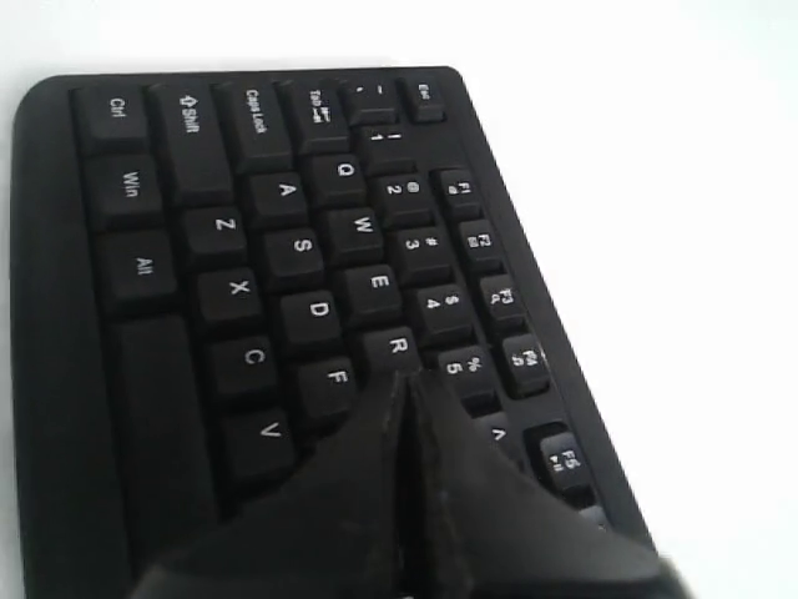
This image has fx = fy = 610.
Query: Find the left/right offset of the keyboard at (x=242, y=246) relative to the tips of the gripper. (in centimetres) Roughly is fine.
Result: left: 4 cm
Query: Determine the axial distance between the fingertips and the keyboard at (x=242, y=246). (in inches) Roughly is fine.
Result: around 2 in
